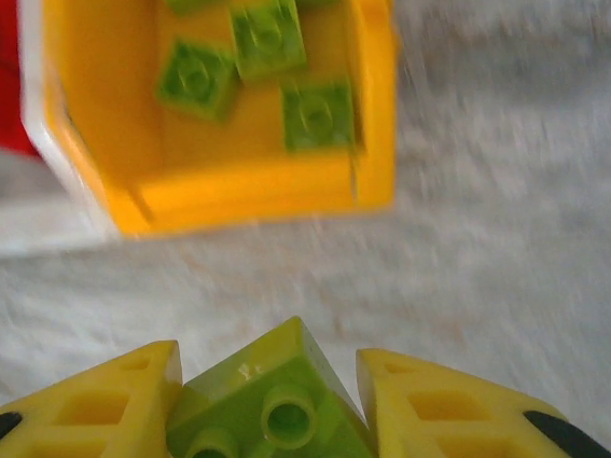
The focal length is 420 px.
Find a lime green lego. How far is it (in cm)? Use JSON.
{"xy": [197, 83], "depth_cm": 20.1}
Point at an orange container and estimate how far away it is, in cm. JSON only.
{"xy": [164, 163], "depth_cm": 21.8}
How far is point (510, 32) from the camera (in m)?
0.19
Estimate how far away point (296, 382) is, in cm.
7.4
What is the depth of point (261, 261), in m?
0.21
